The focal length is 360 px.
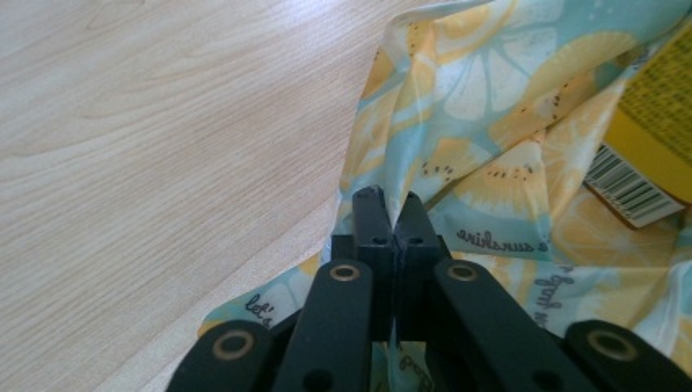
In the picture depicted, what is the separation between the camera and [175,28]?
0.180 m

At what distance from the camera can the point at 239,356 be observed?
0.178ft

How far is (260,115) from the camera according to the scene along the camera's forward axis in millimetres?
158

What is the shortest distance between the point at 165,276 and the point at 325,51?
12.2 centimetres

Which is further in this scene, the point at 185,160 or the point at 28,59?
the point at 28,59

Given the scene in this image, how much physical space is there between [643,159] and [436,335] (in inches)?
3.89

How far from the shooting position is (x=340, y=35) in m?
0.177

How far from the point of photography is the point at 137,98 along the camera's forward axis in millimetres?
162

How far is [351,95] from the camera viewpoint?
16.1cm

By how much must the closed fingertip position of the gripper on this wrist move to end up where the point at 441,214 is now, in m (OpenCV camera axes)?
(0.022, -0.001, 0.004)

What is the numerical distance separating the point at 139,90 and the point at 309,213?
10.2cm

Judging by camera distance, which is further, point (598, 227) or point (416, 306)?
point (598, 227)

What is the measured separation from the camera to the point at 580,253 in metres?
0.127

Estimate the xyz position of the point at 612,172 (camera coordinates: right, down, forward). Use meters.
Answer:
(0.096, -0.009, 0.127)

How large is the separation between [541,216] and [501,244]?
1.4 centimetres

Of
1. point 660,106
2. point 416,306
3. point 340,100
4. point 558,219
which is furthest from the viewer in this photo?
point 340,100

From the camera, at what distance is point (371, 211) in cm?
9.4

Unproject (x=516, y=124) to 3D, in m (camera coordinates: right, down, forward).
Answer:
(0.056, -0.023, 0.116)

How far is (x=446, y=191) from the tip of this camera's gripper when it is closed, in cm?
2.7

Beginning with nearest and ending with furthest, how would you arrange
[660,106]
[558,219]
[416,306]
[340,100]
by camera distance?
[416,306], [660,106], [558,219], [340,100]

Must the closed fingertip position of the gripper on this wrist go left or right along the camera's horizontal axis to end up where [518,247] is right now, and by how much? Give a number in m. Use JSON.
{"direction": "right", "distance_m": 0.042}

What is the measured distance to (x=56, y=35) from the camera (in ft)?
0.584

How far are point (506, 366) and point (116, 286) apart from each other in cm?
13.3

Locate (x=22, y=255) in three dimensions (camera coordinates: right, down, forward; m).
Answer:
(-0.123, 0.022, 0.133)

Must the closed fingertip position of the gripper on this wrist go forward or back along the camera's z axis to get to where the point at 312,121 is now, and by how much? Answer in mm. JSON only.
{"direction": "forward", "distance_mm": 43}

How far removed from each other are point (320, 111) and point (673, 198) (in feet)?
0.435

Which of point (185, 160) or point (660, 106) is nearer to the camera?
point (660, 106)
